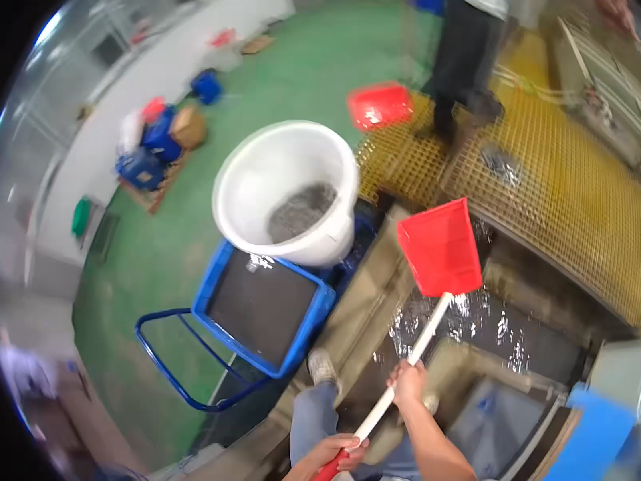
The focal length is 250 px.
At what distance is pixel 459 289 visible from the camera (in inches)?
26.78

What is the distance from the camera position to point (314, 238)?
811 mm

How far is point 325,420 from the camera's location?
575 millimetres

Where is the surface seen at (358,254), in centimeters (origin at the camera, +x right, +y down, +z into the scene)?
(21.4, 7.9, 139.4)

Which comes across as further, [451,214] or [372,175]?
[372,175]

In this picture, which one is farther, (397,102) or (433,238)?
(397,102)

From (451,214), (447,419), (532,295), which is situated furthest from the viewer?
(532,295)

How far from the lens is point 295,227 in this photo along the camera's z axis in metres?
1.25

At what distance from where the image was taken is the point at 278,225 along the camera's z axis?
123.4cm

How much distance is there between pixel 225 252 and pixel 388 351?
1.12m

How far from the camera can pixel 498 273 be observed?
119.7 cm

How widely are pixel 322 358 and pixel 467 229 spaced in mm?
862

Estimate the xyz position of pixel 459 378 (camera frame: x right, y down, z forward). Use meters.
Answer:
(0.719, 0.758, 1.013)

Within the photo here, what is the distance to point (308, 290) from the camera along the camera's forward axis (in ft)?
5.05

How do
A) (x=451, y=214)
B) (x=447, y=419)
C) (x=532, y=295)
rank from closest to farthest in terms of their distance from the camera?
(x=451, y=214)
(x=447, y=419)
(x=532, y=295)

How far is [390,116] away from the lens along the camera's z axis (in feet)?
3.54

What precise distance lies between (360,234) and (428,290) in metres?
0.71

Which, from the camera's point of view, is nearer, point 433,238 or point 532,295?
point 433,238

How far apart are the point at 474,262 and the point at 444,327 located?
2.617 feet

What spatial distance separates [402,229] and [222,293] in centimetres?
93.6

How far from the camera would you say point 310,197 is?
4.335ft

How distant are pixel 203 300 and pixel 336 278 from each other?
755 millimetres

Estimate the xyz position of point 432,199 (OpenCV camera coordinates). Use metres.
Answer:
(0.578, -0.218, 1.177)
